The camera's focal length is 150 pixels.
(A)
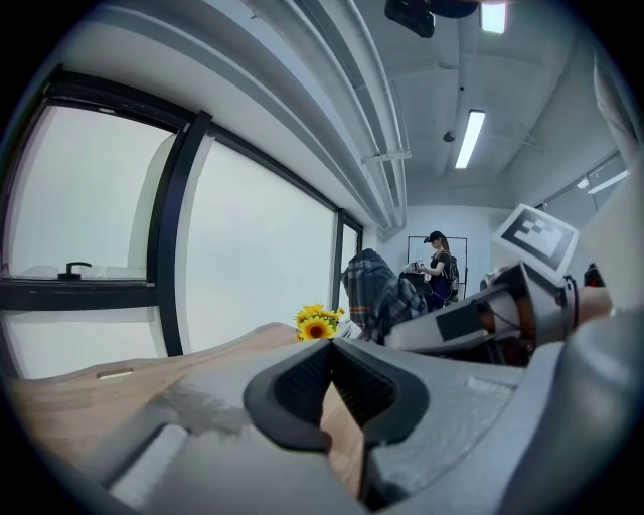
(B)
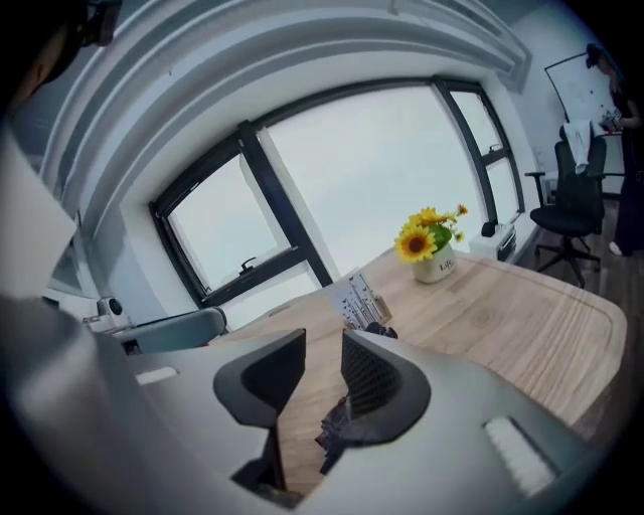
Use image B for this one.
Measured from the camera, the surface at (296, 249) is 89 cm away.
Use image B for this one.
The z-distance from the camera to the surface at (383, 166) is 91 cm.
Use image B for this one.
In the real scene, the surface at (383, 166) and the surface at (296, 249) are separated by 81 cm, point to point.
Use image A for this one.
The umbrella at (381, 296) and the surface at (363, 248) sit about 256 cm from each other.
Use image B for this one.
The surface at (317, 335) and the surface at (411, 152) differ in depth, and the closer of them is the surface at (317, 335).
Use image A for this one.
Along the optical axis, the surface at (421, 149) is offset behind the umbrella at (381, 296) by 204 cm.
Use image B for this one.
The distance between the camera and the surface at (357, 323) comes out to 32 cm.
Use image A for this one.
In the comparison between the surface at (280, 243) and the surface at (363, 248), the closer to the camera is the surface at (280, 243).
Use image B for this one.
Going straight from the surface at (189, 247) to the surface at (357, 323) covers 127 cm.
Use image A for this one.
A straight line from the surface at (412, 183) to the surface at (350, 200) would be 247 cm long.
